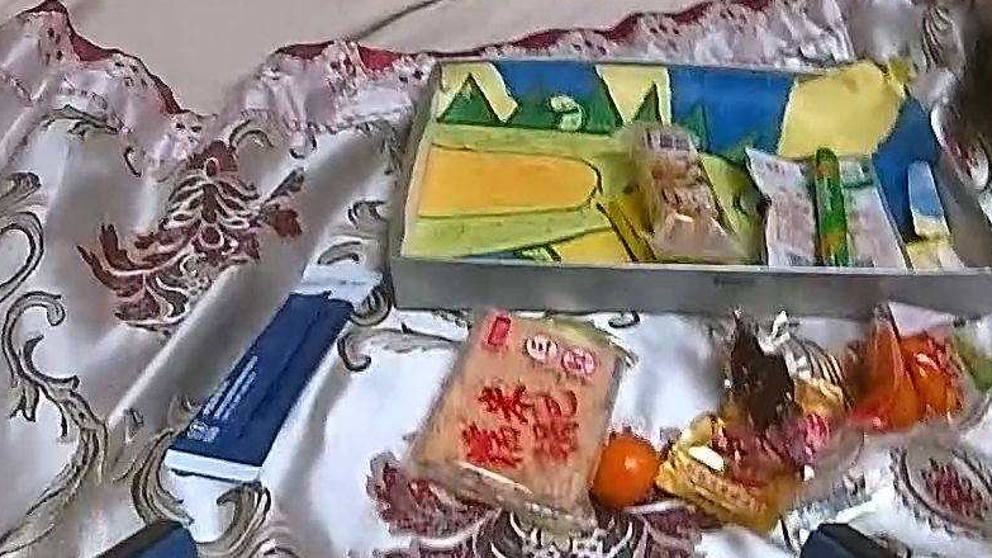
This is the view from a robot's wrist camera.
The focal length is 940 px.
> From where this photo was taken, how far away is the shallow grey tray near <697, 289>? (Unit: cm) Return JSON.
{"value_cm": 49.7}
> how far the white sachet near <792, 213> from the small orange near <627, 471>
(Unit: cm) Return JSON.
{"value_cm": 23.6}
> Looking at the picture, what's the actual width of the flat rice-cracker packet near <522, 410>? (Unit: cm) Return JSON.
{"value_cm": 7.5}
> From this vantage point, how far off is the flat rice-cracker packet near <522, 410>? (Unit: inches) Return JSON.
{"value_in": 16.5}
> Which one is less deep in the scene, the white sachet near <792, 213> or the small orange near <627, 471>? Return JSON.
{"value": "small orange"}
